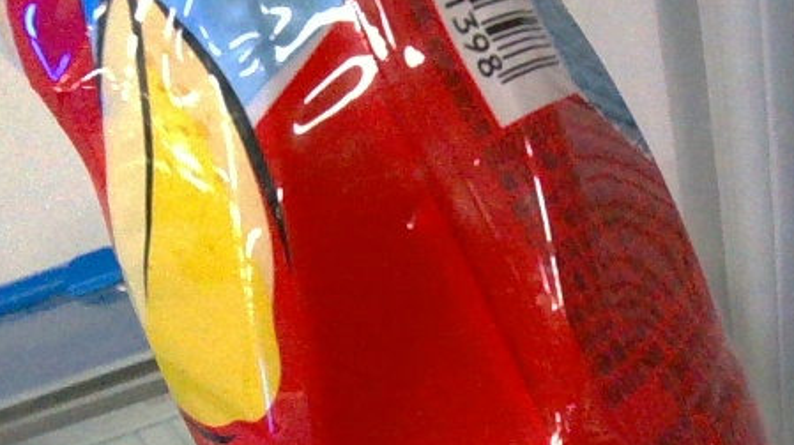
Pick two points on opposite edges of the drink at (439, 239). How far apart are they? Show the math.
Real size ≈ 5.3 cm
Opposite edges: (164, 378), (643, 137)
Size in pixels = sqrt((643 - 164)^2 + (378 - 137)^2) = 536 px
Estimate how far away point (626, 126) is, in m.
0.070
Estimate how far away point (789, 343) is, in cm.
62.8
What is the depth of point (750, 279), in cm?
64.5
